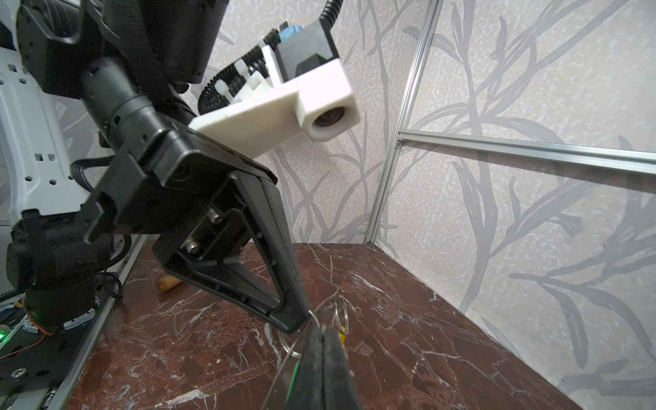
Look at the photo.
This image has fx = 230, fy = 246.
Which sits further from the lens, pixel (490, 161) or pixel (92, 343)?
pixel (490, 161)
Distance of pixel (306, 186) from the lens in cm?
78 cm
Tell me if pixel (140, 328) is farther away than pixel (301, 347). Write 1 for yes and 0 for no.
1
Order pixel (519, 92) and pixel (292, 331) by distance to the camera: which is closest?
pixel (292, 331)
Taking depth into account, what's the distance between pixel (292, 331) and pixel (140, 328) in cm?
35 cm
How far is it from pixel (490, 161) over to pixel (92, 343) in cm?
83 cm
